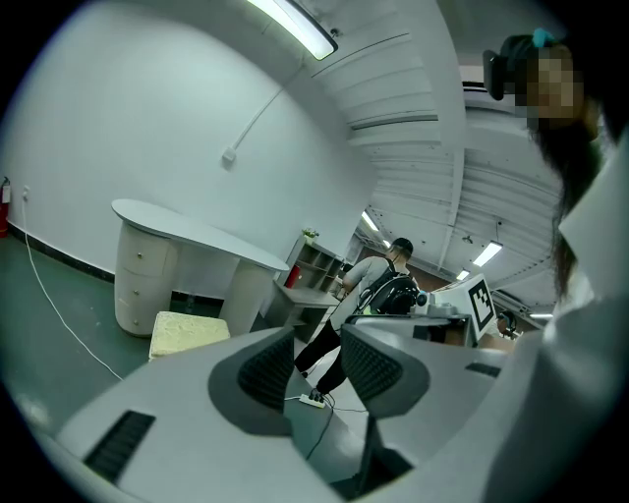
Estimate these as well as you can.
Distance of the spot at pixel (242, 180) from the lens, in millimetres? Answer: The camera is 1128 mm from the spot at pixel (242, 180).
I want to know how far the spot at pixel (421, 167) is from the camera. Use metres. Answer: 1.49 m from the camera.
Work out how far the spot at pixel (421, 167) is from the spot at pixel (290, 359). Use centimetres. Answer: 226 cm
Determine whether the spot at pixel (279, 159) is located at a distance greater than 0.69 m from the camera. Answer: Yes.
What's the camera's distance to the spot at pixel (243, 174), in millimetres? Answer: It's 1115 mm away.
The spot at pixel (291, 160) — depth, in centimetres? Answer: Looks like 133 cm.
